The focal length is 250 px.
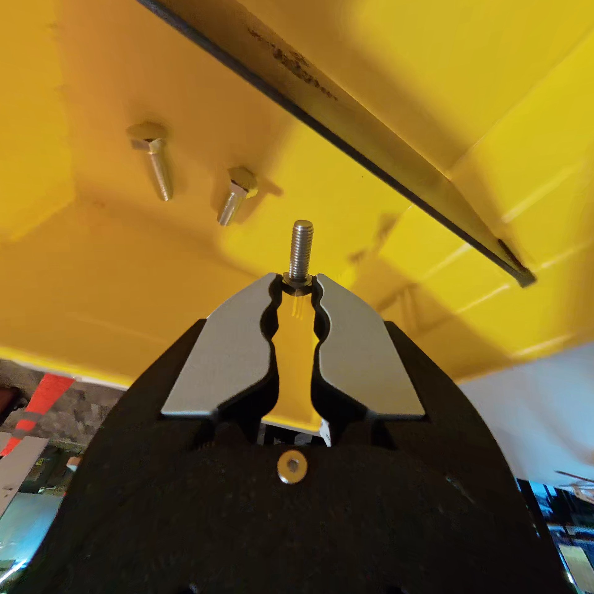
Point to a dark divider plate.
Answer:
(353, 128)

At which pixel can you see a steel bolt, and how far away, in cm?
(300, 250), 11.6 cm

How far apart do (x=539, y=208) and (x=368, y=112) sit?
8.1cm

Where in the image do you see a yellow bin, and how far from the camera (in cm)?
(96, 273), 14.5 cm

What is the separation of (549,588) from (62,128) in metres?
0.23

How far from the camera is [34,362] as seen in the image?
11.4 centimetres

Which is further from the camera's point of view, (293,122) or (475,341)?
(293,122)

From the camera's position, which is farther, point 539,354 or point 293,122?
point 293,122

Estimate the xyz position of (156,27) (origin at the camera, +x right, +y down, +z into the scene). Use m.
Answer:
(-0.058, -0.111, 0.102)

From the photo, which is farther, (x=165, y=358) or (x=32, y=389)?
(x=32, y=389)

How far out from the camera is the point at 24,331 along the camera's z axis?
0.12m

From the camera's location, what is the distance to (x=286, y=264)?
0.19 meters

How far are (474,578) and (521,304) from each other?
0.08 meters

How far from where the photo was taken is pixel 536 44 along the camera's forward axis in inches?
3.86

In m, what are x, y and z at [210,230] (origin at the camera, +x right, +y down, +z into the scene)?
(-0.061, -0.047, 0.175)

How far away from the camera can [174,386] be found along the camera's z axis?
0.07m

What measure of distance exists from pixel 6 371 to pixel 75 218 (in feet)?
12.28

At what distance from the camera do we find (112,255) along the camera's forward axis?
0.505 feet

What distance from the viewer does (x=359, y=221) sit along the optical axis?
6.39 inches

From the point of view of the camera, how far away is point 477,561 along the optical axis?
0.04m
